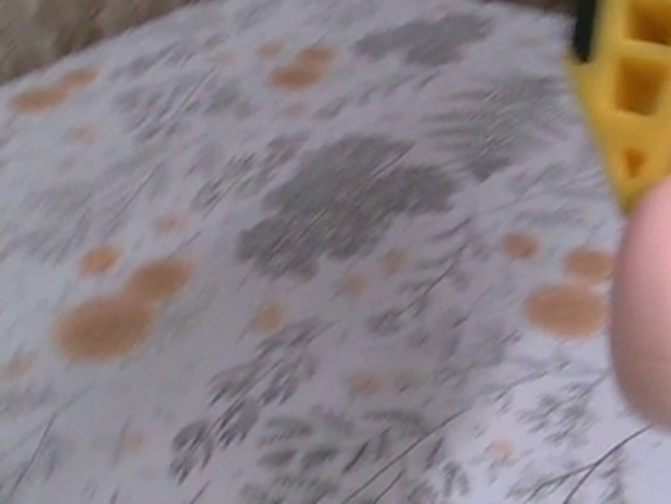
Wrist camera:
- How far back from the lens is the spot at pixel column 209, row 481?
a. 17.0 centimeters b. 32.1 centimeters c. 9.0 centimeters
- b
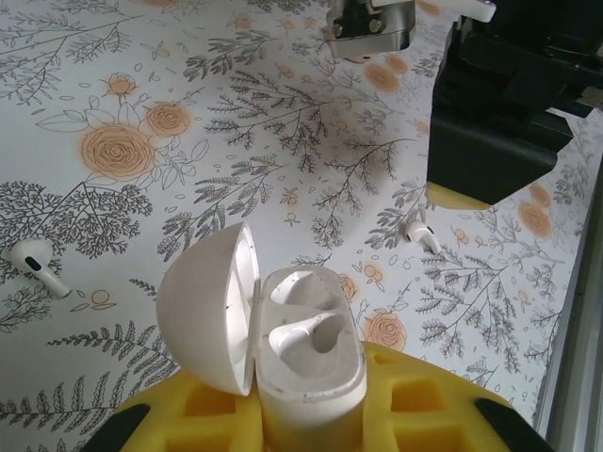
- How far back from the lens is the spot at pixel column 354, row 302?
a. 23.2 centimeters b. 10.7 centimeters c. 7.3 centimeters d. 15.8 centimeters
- a
